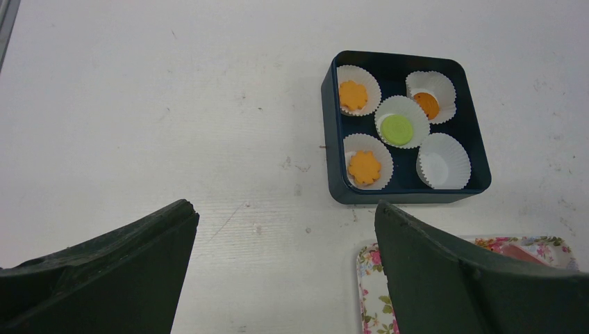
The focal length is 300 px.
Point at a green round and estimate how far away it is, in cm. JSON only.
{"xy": [395, 126], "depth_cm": 41.0}
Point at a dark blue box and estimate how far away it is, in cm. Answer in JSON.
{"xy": [389, 66], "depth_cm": 41.0}
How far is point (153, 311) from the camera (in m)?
0.105
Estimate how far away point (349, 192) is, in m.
0.330
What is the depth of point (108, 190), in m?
0.334
